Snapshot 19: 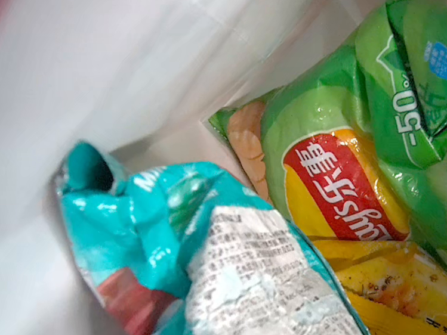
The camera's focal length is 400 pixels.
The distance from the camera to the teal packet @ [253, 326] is 8 centimetres.
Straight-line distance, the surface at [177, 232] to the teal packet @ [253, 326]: 3 centimetres.
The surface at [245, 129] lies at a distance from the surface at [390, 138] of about 7 centimetres.
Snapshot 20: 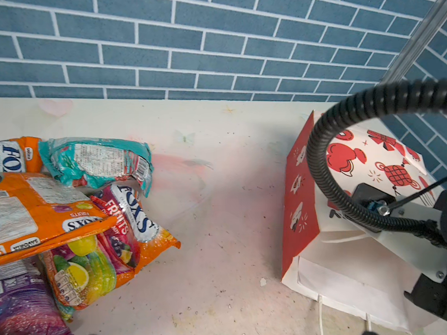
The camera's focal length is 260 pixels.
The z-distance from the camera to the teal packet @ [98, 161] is 35 centimetres.
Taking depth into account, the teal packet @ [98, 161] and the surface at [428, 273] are 36 centimetres apart.
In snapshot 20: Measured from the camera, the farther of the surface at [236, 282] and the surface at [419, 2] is the surface at [419, 2].
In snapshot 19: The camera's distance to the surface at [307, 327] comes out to 8 centimetres.
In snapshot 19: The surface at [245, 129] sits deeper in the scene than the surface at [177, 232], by 11 centimetres.
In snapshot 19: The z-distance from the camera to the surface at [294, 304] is 9 centimetres.
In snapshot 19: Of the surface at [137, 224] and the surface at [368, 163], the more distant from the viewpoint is the surface at [368, 163].
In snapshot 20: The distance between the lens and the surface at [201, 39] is 54 centimetres.
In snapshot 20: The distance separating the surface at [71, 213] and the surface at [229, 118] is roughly 38 centimetres.
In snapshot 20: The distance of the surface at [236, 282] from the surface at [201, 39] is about 42 centimetres.
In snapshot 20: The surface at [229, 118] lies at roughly 59 centimetres from the camera.
